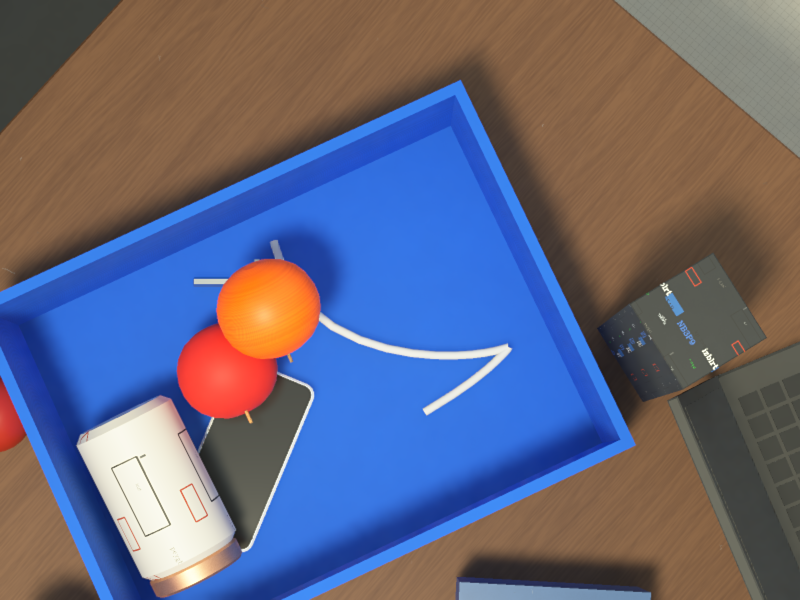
What's the depth of the spot at pixel <397, 297> in this frame?
A: 289 cm
B: 70 cm
C: 142 cm
Answer: C: 142 cm
Work out which of the box seen at <681, 330> and the spot at pixel <554, 434> is closer to the camera.
A: the spot at pixel <554, 434>
B: the box seen at <681, 330>
Answer: B: the box seen at <681, 330>
Looking at this photo, what's the depth of the spot at pixel <521, 573>?
A: 43 cm
B: 78 cm
C: 24 cm
D: 140 cm
Answer: D: 140 cm
